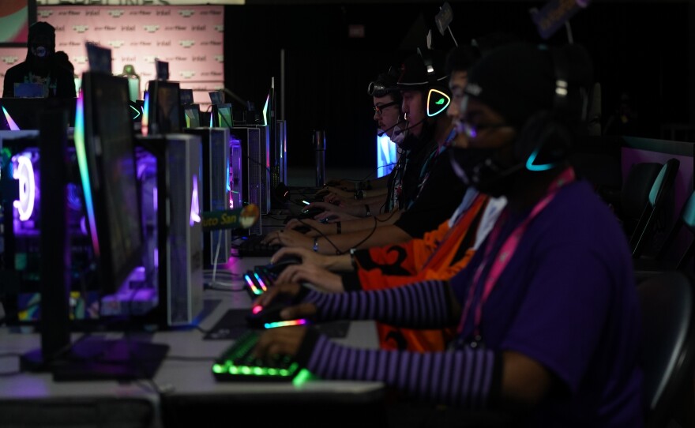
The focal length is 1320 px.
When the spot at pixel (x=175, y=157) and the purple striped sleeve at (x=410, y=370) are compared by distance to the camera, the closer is the purple striped sleeve at (x=410, y=370).
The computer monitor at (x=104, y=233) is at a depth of 2.14 m.
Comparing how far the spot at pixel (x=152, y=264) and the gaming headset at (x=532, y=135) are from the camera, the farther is the spot at pixel (x=152, y=264).
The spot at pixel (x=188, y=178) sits 2.53 m from the camera.
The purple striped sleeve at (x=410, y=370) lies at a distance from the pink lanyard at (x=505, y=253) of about 0.27 m.
